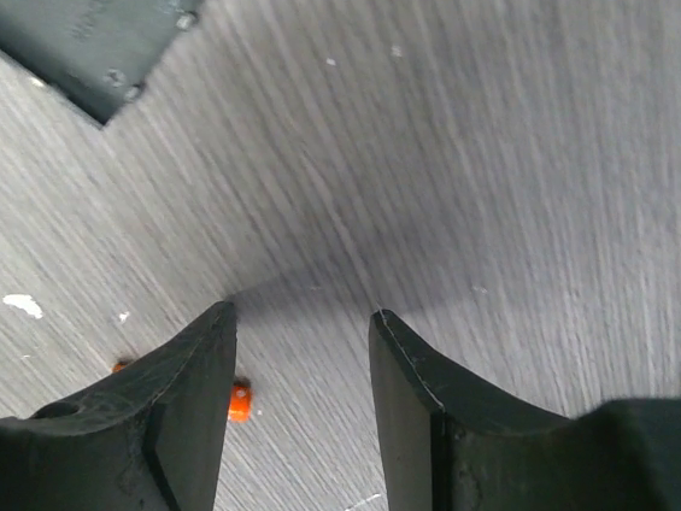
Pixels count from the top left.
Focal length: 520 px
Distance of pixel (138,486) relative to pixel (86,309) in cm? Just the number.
9.4
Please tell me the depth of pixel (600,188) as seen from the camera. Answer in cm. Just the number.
14.1
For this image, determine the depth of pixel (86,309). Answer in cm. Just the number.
14.4
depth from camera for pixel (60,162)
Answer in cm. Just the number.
12.1
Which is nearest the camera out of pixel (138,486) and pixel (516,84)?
pixel (138,486)
